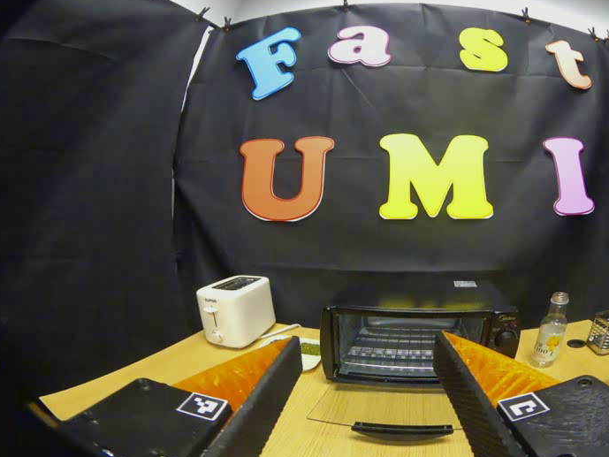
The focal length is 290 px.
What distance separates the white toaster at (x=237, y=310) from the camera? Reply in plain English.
Roughly 637 millimeters.

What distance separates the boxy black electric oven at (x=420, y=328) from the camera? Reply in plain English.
616 millimeters.

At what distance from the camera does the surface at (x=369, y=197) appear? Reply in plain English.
The camera is 812 millimeters from the surface at (x=369, y=197).

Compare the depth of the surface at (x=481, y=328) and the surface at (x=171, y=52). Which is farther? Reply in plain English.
I think the surface at (x=171, y=52).

